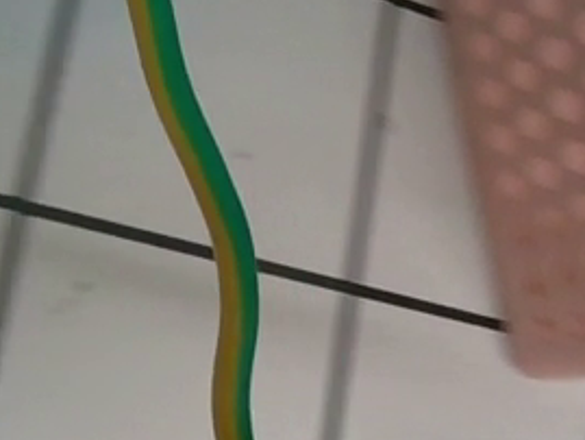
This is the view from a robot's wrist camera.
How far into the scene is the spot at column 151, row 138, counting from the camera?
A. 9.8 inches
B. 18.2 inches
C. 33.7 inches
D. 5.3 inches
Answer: A
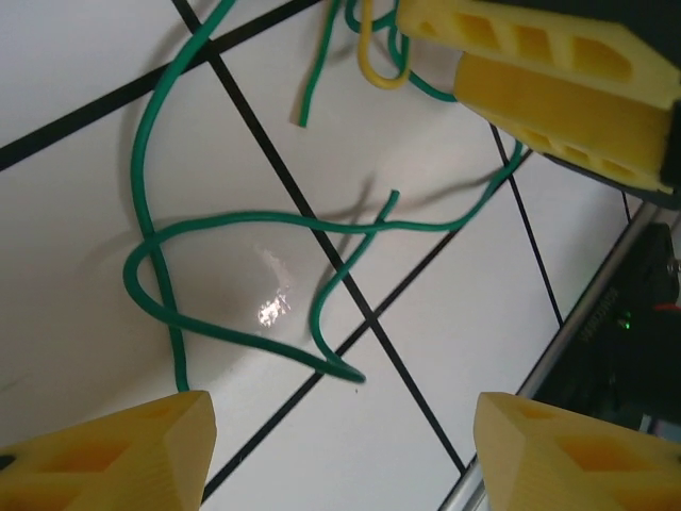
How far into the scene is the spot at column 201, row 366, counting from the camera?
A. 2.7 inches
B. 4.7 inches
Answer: B
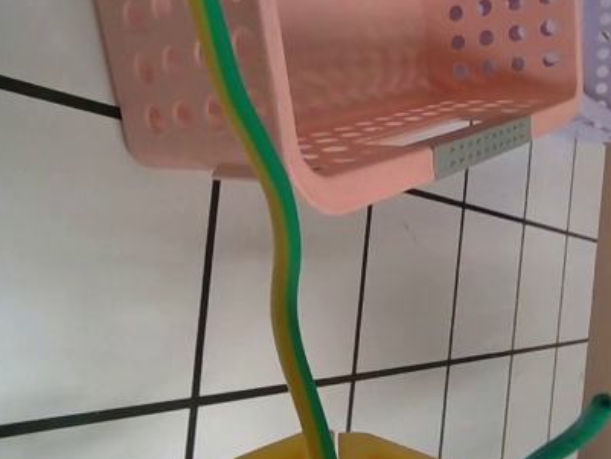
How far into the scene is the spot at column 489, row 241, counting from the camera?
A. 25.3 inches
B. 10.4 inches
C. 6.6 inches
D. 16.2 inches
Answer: D
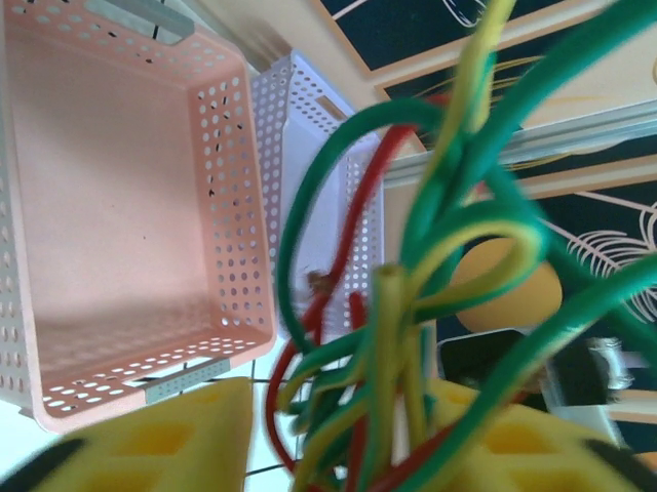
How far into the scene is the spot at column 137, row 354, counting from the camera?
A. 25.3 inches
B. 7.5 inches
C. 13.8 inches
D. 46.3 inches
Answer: C
